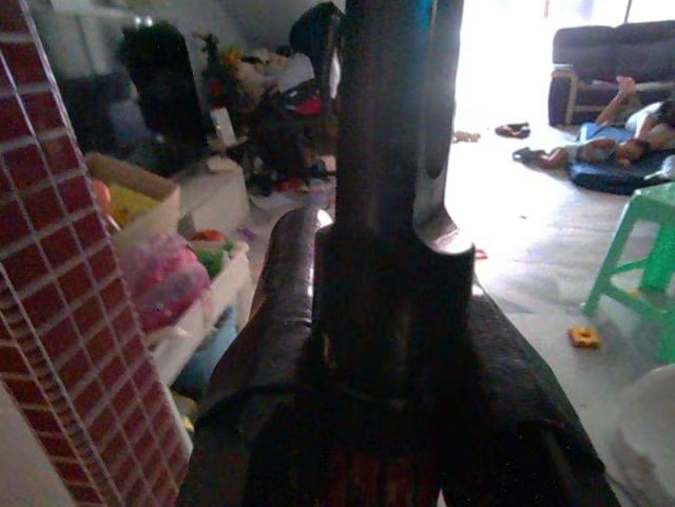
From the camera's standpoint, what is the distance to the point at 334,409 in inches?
2.47

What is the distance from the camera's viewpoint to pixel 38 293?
470mm

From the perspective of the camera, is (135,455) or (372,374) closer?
(372,374)

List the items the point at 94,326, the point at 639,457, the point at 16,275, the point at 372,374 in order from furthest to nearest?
the point at 639,457
the point at 94,326
the point at 16,275
the point at 372,374

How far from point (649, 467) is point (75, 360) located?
3.339 feet

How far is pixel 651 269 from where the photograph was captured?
1.37m

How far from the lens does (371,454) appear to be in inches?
2.47

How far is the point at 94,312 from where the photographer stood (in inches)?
21.76

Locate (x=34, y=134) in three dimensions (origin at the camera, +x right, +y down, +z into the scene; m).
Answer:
(-0.332, -0.127, 0.465)

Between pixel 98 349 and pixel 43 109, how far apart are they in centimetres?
29.8

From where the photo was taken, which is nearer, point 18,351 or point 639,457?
point 18,351

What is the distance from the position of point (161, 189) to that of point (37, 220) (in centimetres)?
64.1

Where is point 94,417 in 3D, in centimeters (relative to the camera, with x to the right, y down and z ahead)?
(-31.8, 21.4, 55.3)

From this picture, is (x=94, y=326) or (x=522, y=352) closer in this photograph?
(x=522, y=352)

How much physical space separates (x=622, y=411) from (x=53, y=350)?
1.07 metres

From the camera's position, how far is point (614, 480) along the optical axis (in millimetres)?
883

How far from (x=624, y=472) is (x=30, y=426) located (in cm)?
105.9

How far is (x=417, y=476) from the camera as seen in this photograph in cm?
6.4

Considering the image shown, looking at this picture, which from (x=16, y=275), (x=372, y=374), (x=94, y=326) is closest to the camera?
(x=372, y=374)

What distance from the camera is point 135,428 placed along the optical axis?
64.0 centimetres

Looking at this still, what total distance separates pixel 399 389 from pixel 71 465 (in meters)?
0.65

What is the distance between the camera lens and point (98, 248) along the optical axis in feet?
1.84

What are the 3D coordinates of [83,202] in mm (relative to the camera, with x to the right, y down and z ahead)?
(-322, -62, 536)
